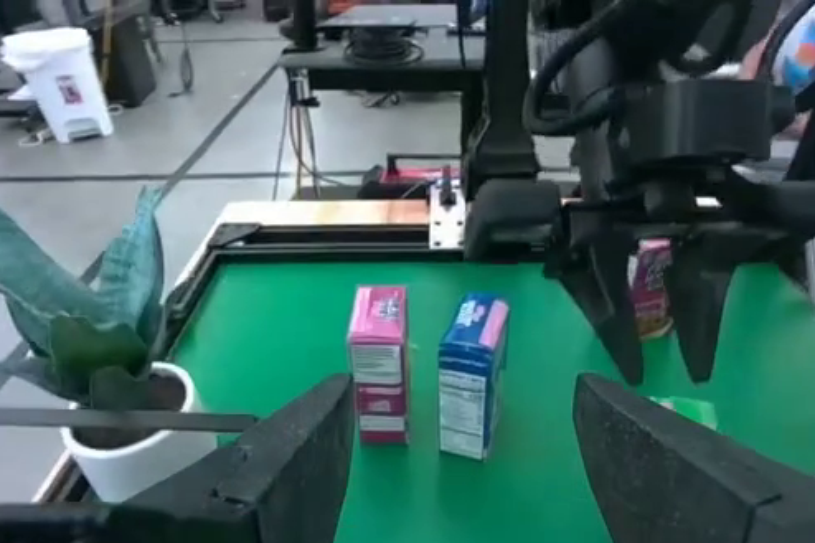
Is the box at (472,347) less than 17cm away from the gripper tips or not? Return a boolean.
=> false
Relative to where the hand is now, is the pink Raisin Bran carton at (376,345) left or right?
=> left
Need depth of the pink Raisin Bran carton at (376,345) from the camera. Round it.
=> around 40cm
